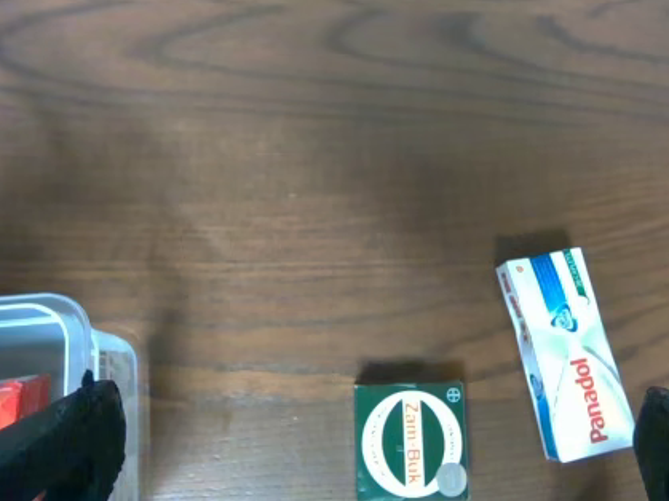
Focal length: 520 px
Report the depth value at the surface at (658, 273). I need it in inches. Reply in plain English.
The depth of the surface at (658, 273) is 13.3 in.
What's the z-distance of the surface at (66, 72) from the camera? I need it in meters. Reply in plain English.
Looking through the camera, the surface at (66, 72) is about 0.369 m away.
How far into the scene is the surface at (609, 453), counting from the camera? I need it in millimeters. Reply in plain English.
The camera sees the surface at (609, 453) at a depth of 309 mm.
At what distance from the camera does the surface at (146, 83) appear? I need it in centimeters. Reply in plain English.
The surface at (146, 83) lies at roughly 36.8 cm from the camera.
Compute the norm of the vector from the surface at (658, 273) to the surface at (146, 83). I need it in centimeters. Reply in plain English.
Straight-line distance, the surface at (658, 273) to the surface at (146, 83): 37.9 cm.
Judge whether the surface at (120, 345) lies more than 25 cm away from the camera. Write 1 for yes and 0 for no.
1
